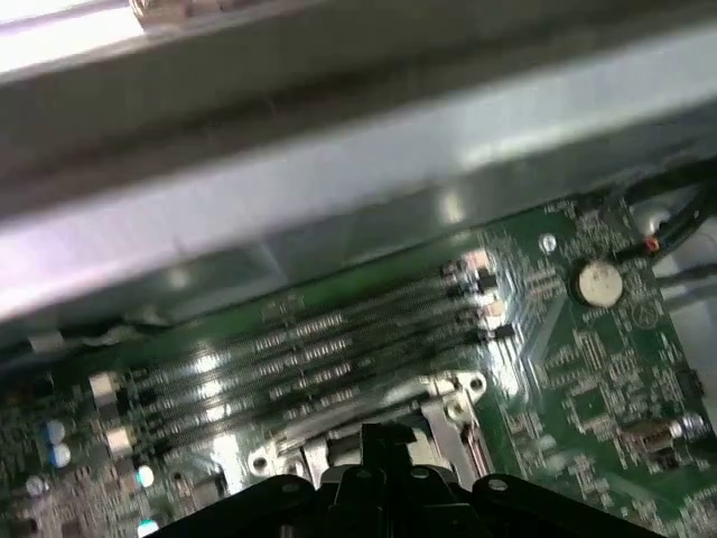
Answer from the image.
Input: How far from the surface at 303,332 is the surface at 344,385?
Output: About 3 cm, straight-line.
Input: How far from the surface at 25,498 is the surface at 400,343?
Output: About 16 cm, straight-line.
Input: How far from the surface at 89,516 is the surface at 540,471?
Output: About 18 cm, straight-line.
Input: What's the range from the camera to the surface at 25,498?
Output: 17 cm.
Input: Give me the range from the camera to the surface at 455,341.
Output: The camera is 19 cm from the surface at 455,341.
Input: please estimate depth for the surface at 400,343
Output: It's roughly 19 cm from the lens.
Input: Report the depth value at the surface at 89,516.
Output: It's roughly 17 cm from the lens.
